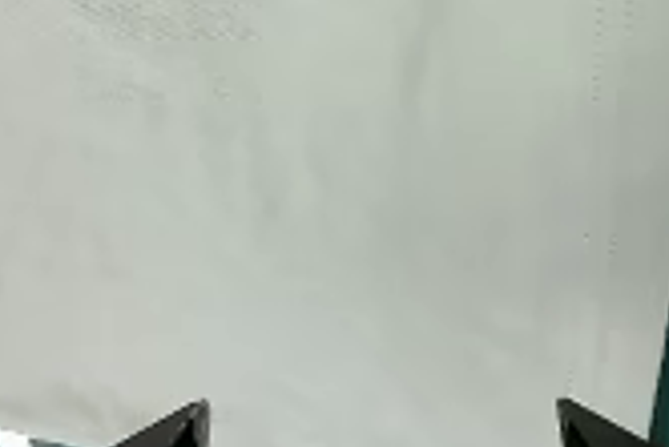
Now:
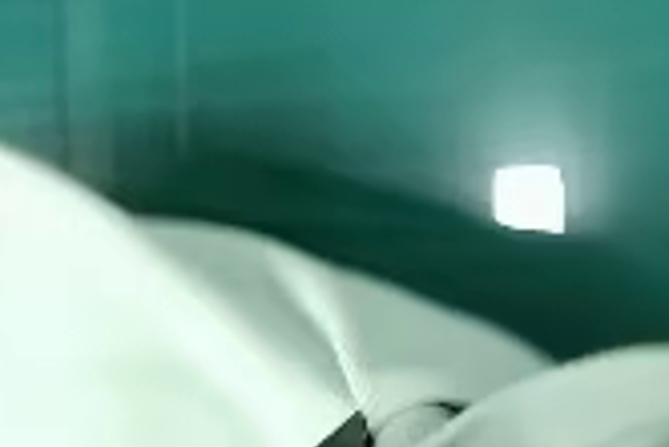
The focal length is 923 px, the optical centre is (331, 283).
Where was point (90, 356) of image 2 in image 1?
out of view
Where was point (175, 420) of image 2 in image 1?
out of view
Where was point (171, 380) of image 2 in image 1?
out of view
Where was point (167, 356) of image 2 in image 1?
out of view
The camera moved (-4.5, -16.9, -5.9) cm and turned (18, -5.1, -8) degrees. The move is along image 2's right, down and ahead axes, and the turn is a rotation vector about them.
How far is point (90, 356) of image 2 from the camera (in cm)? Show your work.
In image 1: out of view, so can't triangulate
Depth by eye ≈ 24.6 cm
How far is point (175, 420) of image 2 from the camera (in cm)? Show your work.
In image 1: out of view, so can't triangulate
Depth by eye ≈ 24.0 cm
